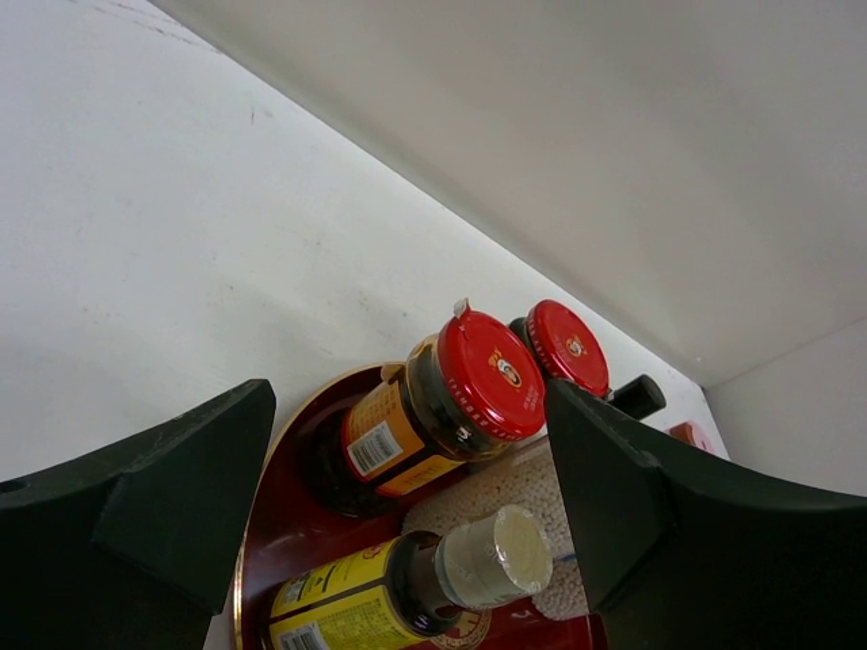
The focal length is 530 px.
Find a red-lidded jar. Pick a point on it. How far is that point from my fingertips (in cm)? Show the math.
Where the fingertips would meet: pixel (406, 391), depth ≈ 14.9 cm
Red-lidded jar: pixel (465, 398), depth ≈ 22.4 cm
Forward = object depth − fingertip depth = 22.4 − 14.9 = 7.5 cm
Right of the fingertips ≈ 2.2 cm
Down from the fingertips ≈ 1.1 cm
Straight-line distance = √(forward² + right² + down²) = √(7.5² + 2.2² + 1.1²) = 7.9 cm
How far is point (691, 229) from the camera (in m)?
0.672
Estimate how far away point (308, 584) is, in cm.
22.8
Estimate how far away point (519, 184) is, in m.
0.629
